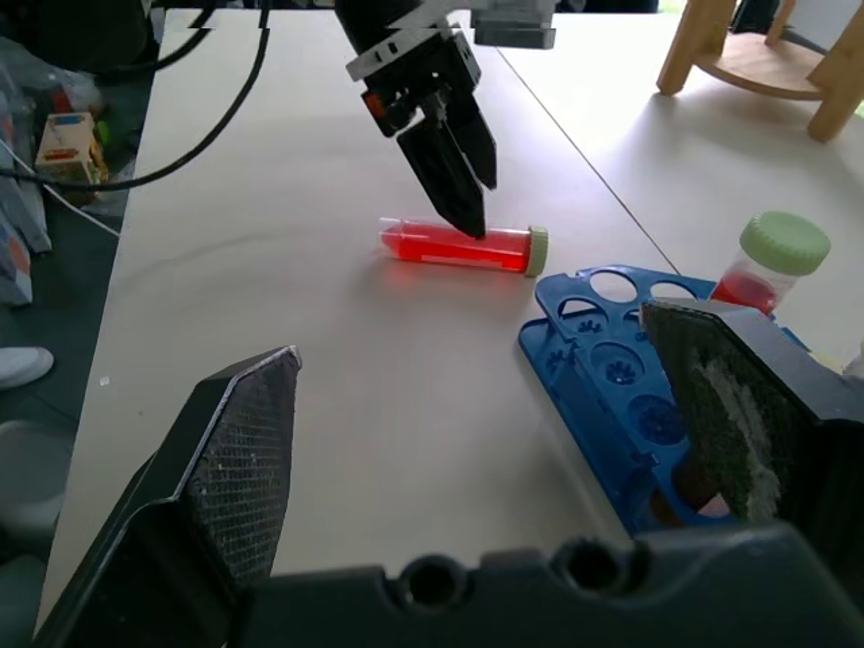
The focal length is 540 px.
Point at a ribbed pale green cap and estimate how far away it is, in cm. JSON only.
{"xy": [778, 239], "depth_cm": 23.0}
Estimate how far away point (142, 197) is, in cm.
37.1
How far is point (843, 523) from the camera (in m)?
0.062
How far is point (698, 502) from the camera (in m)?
0.205
